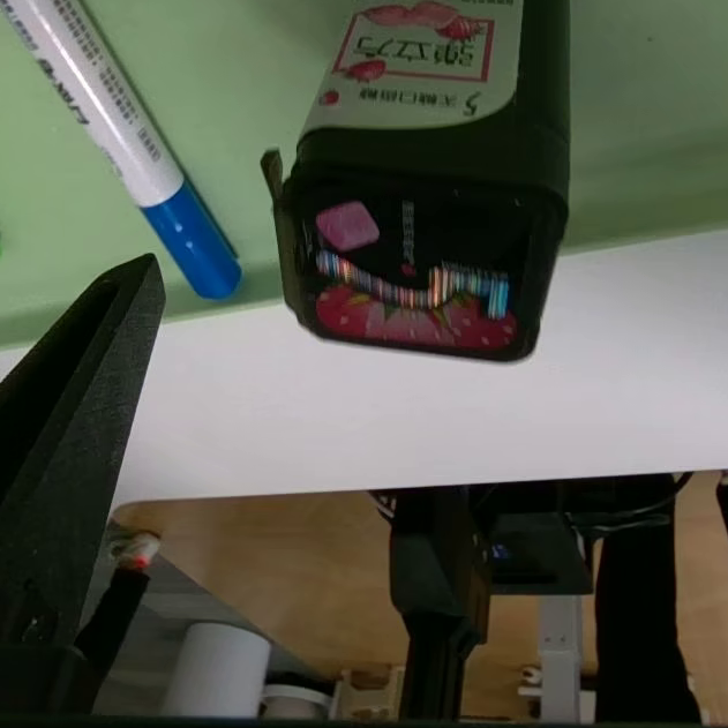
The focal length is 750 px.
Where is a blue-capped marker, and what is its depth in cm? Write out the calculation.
Position in the image: (62, 20)
Opposite edges: (69, 107), (121, 72)
Apparent size = √((121 - 69)² + (107 - 72)²) = 63 px
Actual size ≈ 1.5 cm
Distance = focal length × actual size / apparent size = 750 × 1.5 / 63 = 17.9 cm
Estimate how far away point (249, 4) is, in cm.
17.5
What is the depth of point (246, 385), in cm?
29.9
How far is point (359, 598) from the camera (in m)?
3.081
